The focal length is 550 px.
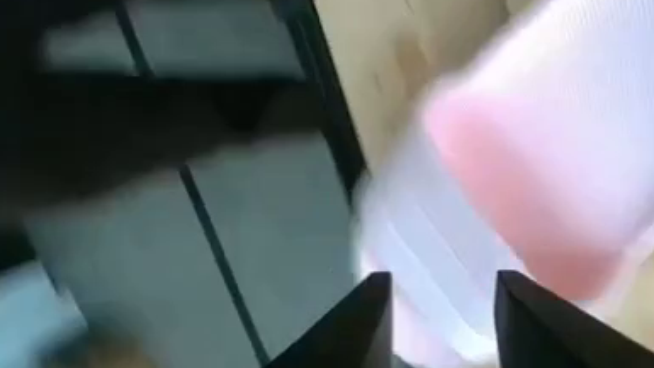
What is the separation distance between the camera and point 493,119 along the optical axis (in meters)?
0.207

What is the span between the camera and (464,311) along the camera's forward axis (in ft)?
0.672

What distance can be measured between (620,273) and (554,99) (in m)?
0.076

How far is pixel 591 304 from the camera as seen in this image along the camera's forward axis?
0.703 ft

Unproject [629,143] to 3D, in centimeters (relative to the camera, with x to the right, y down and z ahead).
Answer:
(11.2, -1.5, 19.3)

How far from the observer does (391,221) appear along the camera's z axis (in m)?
0.219

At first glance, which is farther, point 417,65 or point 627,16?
point 417,65

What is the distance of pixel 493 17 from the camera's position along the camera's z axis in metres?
0.217

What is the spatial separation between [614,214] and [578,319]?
14.4 cm

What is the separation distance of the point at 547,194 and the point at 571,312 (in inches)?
5.57

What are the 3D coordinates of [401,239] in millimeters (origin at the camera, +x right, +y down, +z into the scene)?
(30, 22, 218)

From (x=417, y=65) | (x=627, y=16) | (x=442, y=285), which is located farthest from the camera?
(x=417, y=65)

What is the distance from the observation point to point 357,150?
0.284 meters

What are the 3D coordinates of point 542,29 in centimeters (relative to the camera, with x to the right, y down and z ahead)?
(8.0, -5.7, 19.8)

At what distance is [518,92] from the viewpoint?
20.6 cm

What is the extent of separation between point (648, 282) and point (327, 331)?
0.184m

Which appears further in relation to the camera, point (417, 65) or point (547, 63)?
point (417, 65)

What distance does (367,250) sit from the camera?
0.245 m

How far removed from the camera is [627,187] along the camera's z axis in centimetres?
19.6

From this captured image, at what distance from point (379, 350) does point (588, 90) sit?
15.8cm

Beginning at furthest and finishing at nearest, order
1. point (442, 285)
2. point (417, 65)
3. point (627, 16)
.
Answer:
point (417, 65), point (442, 285), point (627, 16)

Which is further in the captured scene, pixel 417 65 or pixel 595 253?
pixel 417 65

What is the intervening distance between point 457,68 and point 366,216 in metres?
0.075
